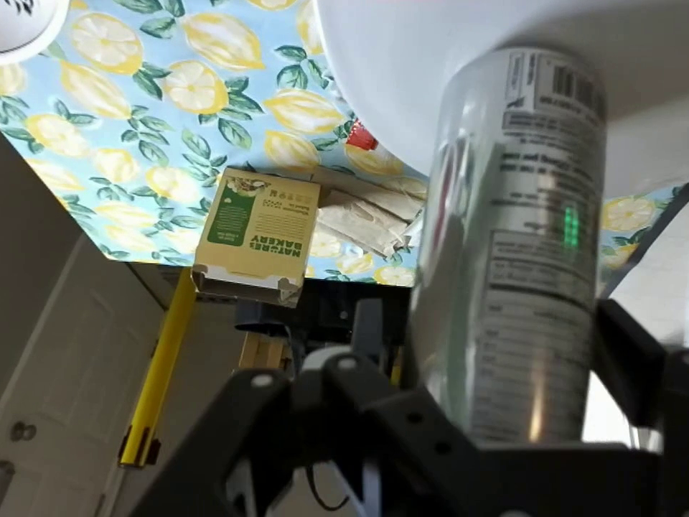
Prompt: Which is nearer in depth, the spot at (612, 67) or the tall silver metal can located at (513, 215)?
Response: the tall silver metal can located at (513, 215)

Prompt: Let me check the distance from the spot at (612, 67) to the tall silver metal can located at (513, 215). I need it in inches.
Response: 2.8 inches

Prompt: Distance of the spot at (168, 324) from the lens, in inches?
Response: 63.0 inches

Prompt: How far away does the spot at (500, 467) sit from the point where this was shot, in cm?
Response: 7.9 centimetres

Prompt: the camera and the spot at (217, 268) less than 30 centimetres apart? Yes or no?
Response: no

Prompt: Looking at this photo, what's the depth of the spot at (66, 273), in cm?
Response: 212.4 centimetres

